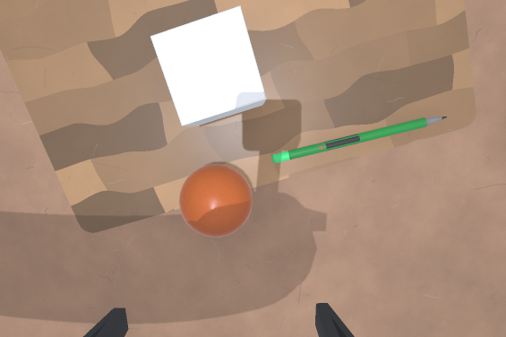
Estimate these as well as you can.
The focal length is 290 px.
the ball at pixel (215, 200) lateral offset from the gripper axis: Left: 1.4 centimetres.
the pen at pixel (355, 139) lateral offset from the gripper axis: Right: 9.6 centimetres.
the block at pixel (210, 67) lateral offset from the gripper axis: Left: 1.4 centimetres.
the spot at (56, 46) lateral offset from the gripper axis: Left: 14.1 centimetres.
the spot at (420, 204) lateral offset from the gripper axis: Right: 16.3 centimetres.
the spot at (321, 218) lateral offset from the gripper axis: Right: 7.5 centimetres.
